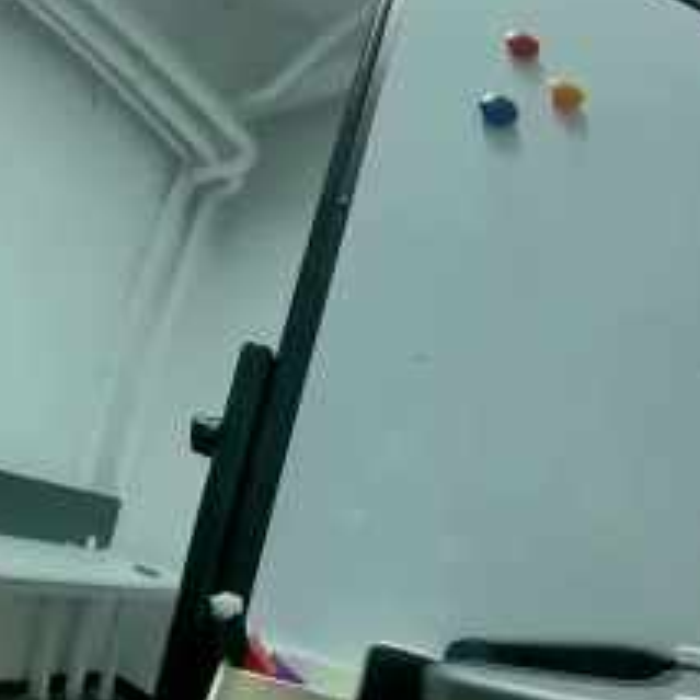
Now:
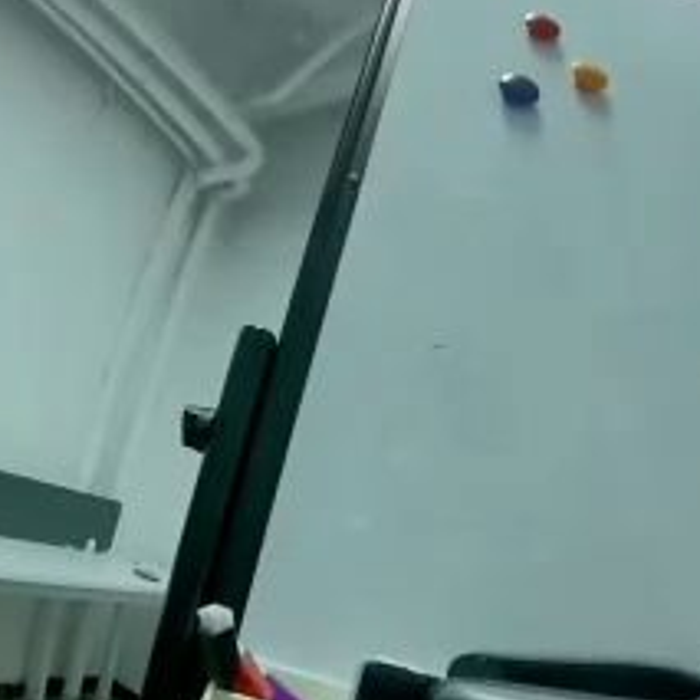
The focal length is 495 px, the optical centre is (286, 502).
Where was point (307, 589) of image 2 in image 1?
[305, 579]
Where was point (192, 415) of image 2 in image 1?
[199, 424]
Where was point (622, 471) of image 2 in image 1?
[590, 469]
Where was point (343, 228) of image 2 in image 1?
[334, 247]
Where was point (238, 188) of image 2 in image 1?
[231, 186]
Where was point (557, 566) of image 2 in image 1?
[530, 556]
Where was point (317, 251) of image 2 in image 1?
[311, 269]
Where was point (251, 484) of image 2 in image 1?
[254, 485]
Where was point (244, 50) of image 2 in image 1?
[236, 49]
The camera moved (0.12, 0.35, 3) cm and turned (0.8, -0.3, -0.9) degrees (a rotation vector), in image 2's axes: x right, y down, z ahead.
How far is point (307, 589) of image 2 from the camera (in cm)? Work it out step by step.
Same point in image 1: (305, 579)
Lens distortion: small
Corrected for the turn = (305, 579) rotated by (-0.8, 0.3, 0.9) degrees = (306, 586)
Disparity in y = 586 - 589 = -3 px, too small to triangulate
Estimated depth: about 25.0 cm
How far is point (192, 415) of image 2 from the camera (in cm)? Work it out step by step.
Same point in image 1: (199, 424)
Lens distortion: small
Corrected for the turn = (199, 424) rotated by (-0.8, 0.3, 0.9) degrees = (203, 430)
Disparity in y = 430 - 415 = 15 px
Pixels from centre = 430 - 502 = -72 px
Depth = (focal length * move down - pixels from centre * move ahead) / disparity = (495 * 0.35 - (-72) * 3) / 15 = (173.25 - (-216)) / 15 = 389.25 / 15 = 25.9 cm
